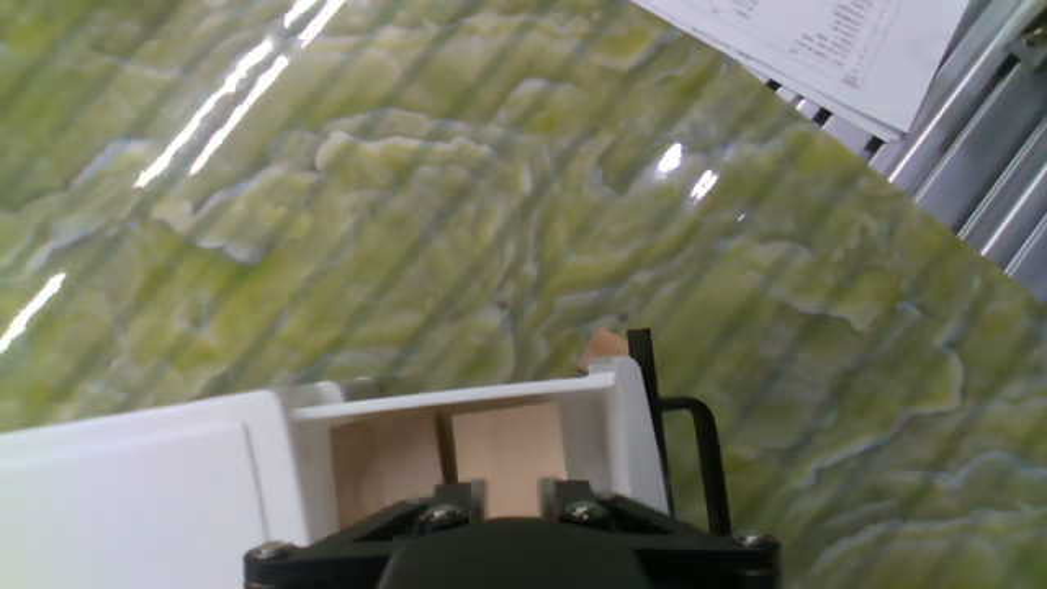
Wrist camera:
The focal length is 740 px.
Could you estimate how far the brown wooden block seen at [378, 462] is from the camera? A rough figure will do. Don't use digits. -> Thirty-three centimetres.
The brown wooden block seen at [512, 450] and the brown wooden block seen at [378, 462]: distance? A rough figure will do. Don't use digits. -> Six centimetres.
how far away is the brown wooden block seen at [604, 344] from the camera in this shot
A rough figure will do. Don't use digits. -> Forty-seven centimetres.
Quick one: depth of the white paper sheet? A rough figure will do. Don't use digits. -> Fifty-one centimetres.
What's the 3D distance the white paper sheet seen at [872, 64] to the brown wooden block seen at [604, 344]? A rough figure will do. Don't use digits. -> Twenty-seven centimetres.
